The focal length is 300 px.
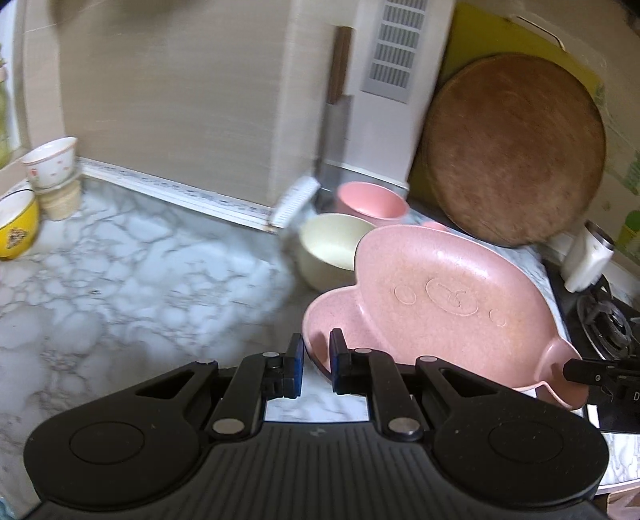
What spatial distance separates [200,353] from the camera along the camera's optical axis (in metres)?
0.274

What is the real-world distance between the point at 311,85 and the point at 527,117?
355 millimetres

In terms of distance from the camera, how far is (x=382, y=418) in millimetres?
62

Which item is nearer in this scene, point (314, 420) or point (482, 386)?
point (482, 386)

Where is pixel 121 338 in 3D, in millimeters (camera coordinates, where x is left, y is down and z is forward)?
(208, 76, 264)

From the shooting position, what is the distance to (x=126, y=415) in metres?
0.056

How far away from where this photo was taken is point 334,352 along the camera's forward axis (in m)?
0.119

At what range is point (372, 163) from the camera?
1.693 feet

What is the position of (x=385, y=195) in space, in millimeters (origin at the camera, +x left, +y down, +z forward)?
(-115, -120, 486)

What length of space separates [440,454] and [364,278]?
6.26 inches

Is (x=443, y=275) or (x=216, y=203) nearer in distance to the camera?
(x=443, y=275)

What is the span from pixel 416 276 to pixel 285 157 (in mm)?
203

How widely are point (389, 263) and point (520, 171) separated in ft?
1.288

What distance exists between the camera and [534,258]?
21.11 inches

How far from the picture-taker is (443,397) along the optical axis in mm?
70

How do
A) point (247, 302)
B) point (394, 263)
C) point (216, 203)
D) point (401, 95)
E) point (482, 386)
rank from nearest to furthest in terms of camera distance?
1. point (482, 386)
2. point (394, 263)
3. point (247, 302)
4. point (216, 203)
5. point (401, 95)

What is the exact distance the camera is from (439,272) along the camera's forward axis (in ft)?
0.804

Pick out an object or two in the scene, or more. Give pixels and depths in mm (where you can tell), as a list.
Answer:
- cream bowl (332, 248): 413 mm
- yellow bowl (16, 228)
- pink bowl (372, 200): 496 mm
- pink bear-shaped plate (448, 304): 225 mm
